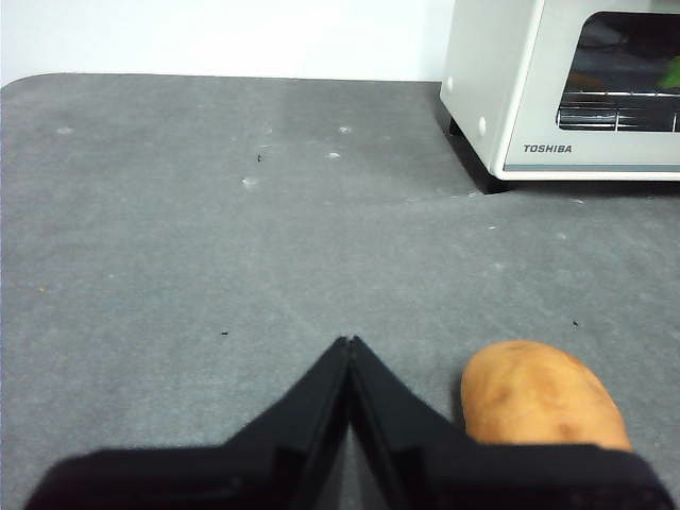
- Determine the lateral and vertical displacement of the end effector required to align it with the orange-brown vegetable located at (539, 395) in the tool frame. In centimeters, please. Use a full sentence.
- Aligning the claw with the orange-brown vegetable located at (539, 395) in gripper coordinates takes 7.3 cm to the right and 4.6 cm down.
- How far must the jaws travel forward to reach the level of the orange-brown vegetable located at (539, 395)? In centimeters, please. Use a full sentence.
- The fingertips would come level with the orange-brown vegetable located at (539, 395) after a forward move of 5.2 cm.
